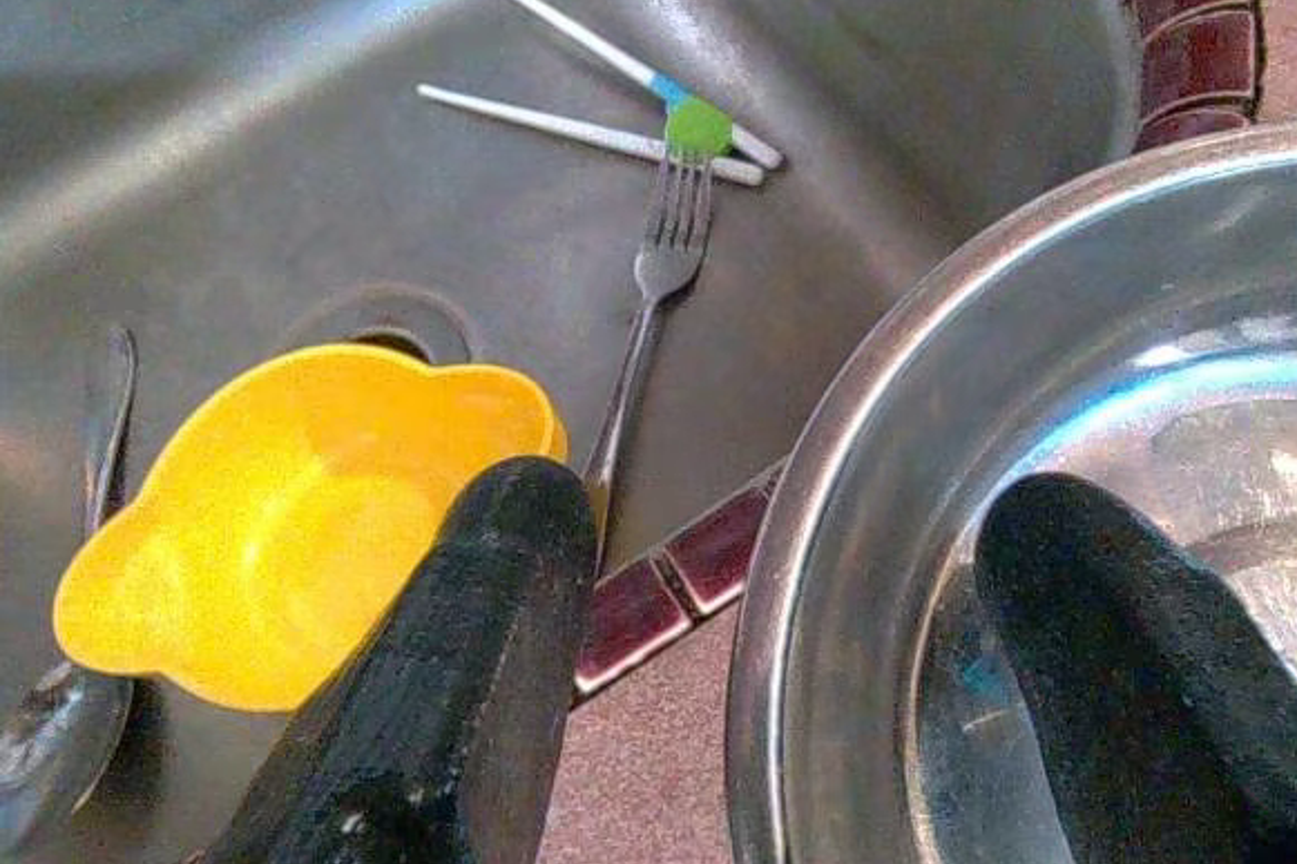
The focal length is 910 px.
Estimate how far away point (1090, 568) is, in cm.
8.4
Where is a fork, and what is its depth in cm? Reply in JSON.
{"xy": [650, 298], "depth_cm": 32.9}
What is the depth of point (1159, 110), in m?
0.159
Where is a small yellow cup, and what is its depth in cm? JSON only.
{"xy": [293, 523], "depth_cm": 27.0}
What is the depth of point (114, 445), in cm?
34.5
